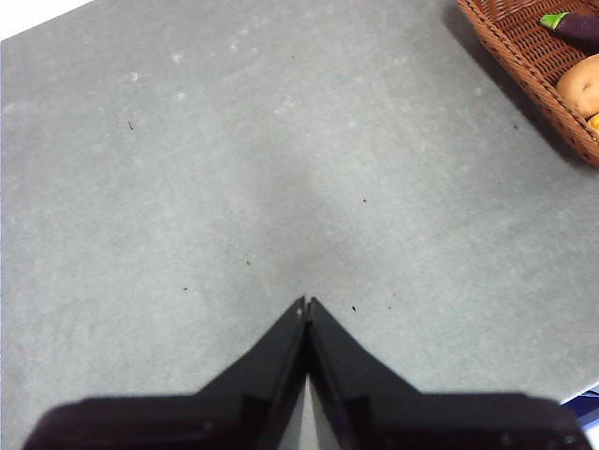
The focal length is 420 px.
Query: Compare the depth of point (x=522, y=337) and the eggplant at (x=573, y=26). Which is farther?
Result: the eggplant at (x=573, y=26)
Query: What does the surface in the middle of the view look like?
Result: It's a flat, grey surface with a few small dark marks and pale scuffs.
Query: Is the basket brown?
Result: Yes, it's brown.
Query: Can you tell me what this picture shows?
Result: A robot gripper's dark fingers reach over a mostly empty grey surface, with part of a brown woven basket of produce in the upper right corner.
